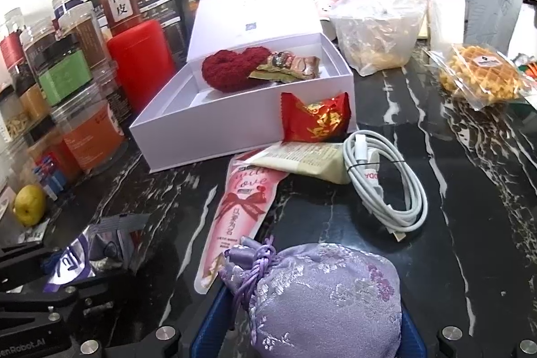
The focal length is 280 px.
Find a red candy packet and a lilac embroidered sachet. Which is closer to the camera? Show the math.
Red candy packet: pixel (316, 122), depth: about 21.3 cm
Lilac embroidered sachet: pixel (323, 305), depth: about 8.5 cm
Depths: 8.5 < 21.3
Closer: lilac embroidered sachet
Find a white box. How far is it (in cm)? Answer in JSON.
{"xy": [192, 122], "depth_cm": 23.6}
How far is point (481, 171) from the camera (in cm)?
19.9
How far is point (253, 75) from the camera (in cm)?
33.8
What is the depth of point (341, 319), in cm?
8.3
